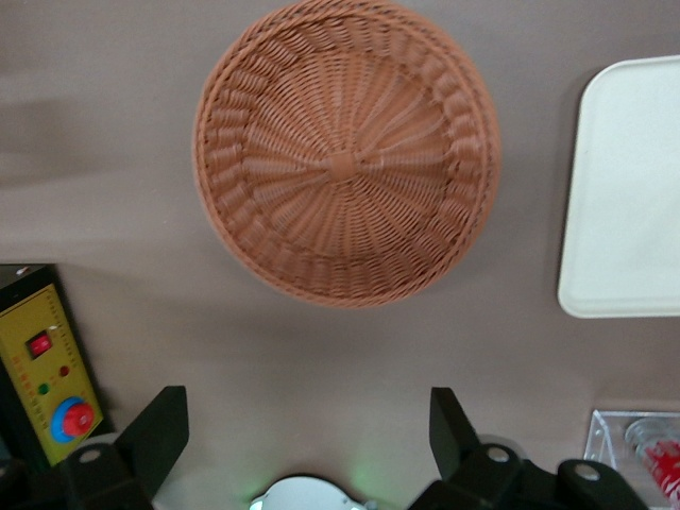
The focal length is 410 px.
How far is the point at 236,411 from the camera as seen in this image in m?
0.60

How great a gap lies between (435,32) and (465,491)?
34.4cm

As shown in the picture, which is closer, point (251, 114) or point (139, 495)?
point (139, 495)

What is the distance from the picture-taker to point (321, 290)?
0.46 meters

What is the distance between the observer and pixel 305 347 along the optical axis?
54.2 centimetres

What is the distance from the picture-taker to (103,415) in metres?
0.63

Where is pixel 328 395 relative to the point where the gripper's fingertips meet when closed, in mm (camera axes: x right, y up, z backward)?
(-7, -135, -406)

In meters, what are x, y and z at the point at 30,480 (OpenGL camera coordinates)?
(-0.078, -0.055, -0.103)

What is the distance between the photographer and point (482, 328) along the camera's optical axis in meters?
0.50

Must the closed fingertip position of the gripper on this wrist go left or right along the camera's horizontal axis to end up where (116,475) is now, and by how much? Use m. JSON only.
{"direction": "left", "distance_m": 0.041}

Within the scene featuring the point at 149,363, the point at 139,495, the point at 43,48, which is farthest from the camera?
the point at 149,363

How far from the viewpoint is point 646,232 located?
1.412ft

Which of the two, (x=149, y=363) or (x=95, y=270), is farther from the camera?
(x=149, y=363)

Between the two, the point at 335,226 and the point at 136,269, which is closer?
the point at 335,226

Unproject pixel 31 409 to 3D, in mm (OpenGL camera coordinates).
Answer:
(-377, -180, -496)

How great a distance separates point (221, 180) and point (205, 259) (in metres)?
0.12

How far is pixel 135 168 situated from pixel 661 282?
0.60 metres

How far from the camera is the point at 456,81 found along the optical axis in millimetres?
351

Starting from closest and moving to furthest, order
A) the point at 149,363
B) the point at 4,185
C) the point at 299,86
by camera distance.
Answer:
the point at 299,86 → the point at 4,185 → the point at 149,363

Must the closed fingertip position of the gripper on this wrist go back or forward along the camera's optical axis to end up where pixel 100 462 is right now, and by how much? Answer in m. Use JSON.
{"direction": "back", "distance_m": 0.062}

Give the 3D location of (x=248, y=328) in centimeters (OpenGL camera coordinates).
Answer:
(-12.5, -9.0, -54.1)

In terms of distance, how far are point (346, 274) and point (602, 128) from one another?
0.967ft

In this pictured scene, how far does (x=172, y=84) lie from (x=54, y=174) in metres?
0.19

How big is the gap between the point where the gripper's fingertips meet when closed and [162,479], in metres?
0.06

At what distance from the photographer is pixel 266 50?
0.37m

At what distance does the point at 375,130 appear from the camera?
1.347 feet

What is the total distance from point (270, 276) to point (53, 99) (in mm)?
311
